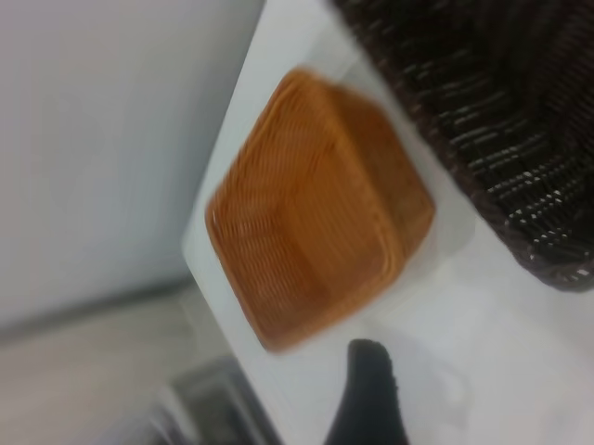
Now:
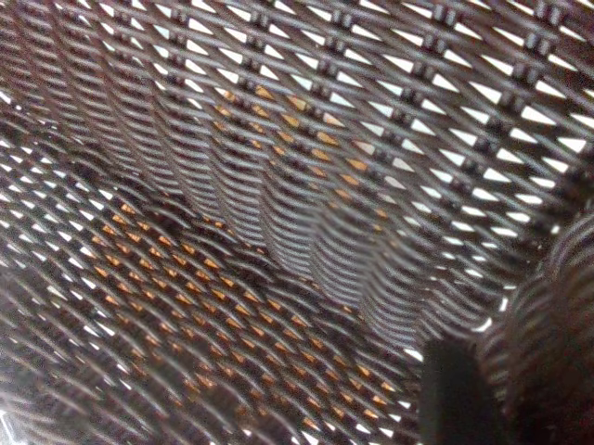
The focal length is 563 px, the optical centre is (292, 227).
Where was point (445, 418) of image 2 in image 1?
on the gripper
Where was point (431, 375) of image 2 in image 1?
on the gripper
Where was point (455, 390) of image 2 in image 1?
on the gripper
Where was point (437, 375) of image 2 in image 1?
on the gripper
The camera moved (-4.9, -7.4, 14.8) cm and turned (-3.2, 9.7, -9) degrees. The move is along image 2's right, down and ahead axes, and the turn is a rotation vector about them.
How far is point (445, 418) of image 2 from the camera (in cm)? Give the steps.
In image 1: it moves with the camera, so can't triangulate
Depth by eye ≈ 9.1 cm
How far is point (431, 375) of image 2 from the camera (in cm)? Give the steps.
In image 1: it moves with the camera, so can't triangulate
Depth by eye ≈ 10.9 cm
